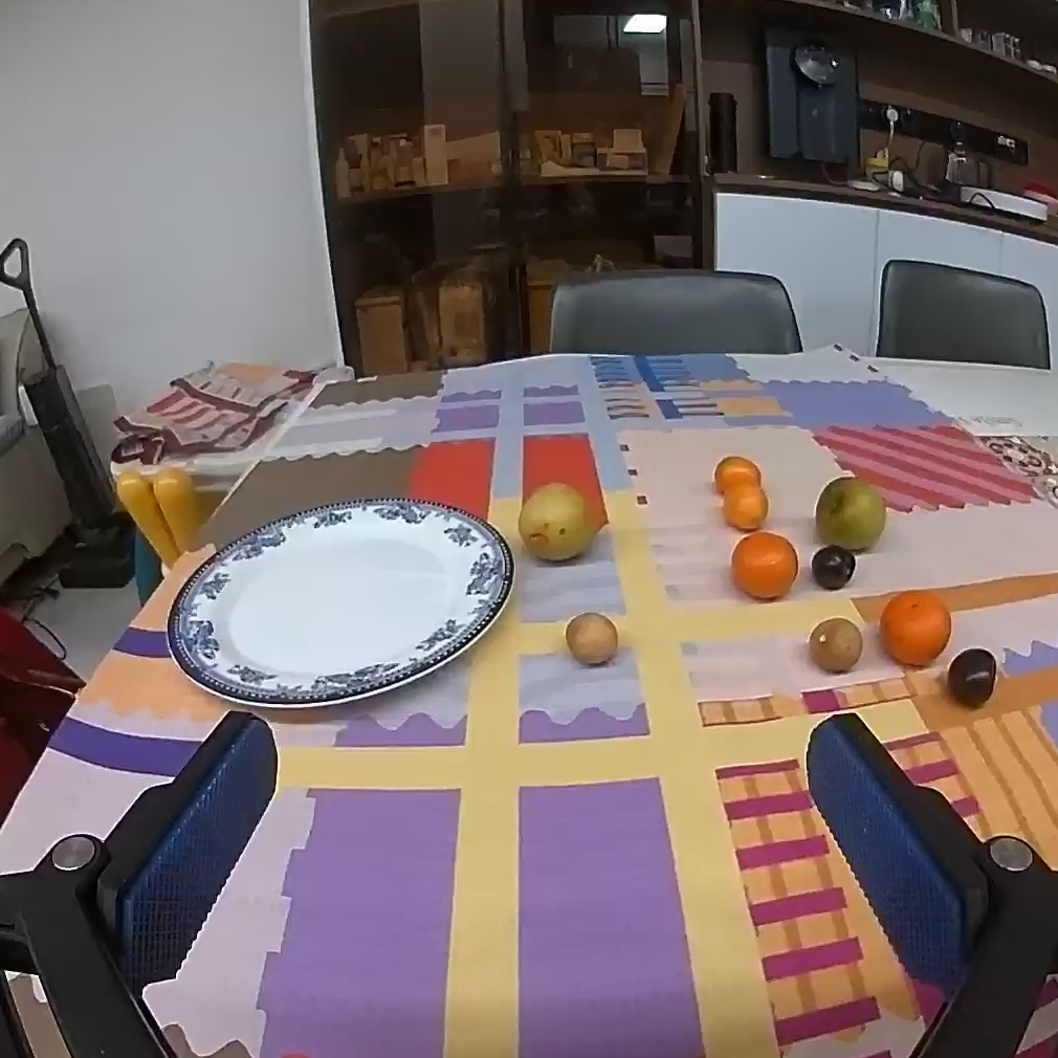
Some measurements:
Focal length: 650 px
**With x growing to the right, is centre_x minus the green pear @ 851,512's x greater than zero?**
No

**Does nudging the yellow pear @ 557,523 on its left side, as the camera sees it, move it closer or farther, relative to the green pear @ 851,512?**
Closer

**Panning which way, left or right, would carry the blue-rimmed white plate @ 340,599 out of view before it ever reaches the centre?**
Right

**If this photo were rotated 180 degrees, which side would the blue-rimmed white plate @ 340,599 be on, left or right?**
Right

